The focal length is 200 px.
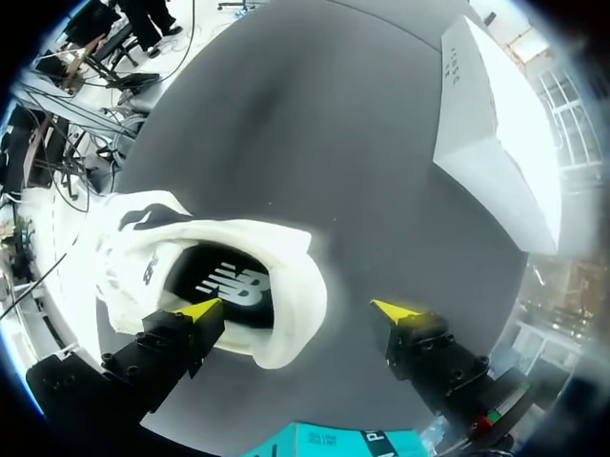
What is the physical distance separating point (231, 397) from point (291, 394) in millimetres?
85

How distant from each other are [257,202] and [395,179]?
0.466 feet

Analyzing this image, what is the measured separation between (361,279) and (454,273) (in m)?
0.131

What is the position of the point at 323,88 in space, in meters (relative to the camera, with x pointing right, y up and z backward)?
(0.028, 0.163, -0.187)

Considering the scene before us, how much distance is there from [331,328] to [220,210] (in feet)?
0.541

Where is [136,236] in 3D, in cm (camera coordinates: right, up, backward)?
(-10.4, -0.4, -9.9)

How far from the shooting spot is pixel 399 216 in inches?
7.48

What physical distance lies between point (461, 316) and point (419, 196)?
0.611 ft

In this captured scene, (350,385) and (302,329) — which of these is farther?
(350,385)

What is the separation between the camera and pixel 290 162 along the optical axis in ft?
0.615

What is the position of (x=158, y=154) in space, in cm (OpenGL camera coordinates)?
(-16.6, 9.0, -18.5)

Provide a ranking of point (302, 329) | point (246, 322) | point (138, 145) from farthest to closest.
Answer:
point (138, 145) > point (246, 322) > point (302, 329)

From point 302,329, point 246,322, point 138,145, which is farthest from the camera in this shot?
point 138,145

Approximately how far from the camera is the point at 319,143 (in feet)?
0.616

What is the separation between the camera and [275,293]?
0.305ft

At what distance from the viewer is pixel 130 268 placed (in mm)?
95

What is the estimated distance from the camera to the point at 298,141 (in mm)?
187

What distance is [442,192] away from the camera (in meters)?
0.190

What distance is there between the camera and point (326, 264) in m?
0.190

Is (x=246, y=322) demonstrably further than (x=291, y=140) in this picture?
No

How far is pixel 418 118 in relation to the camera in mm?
188

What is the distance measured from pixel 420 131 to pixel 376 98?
2.60 inches
